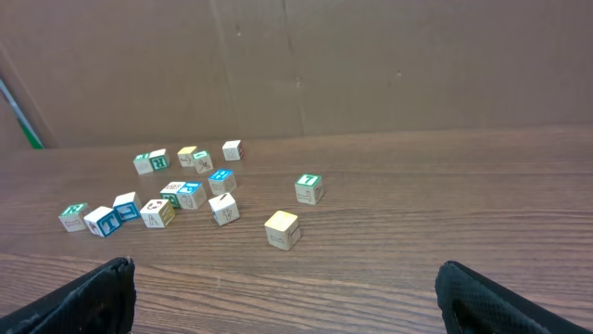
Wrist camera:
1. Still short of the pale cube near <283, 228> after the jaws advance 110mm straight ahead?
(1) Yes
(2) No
1
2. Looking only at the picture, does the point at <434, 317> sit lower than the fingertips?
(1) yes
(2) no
1
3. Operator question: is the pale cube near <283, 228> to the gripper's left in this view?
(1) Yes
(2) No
1
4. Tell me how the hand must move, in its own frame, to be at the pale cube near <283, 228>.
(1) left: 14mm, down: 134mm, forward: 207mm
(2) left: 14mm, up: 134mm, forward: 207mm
1
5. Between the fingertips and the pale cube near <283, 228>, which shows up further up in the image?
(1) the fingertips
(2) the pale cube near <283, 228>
2
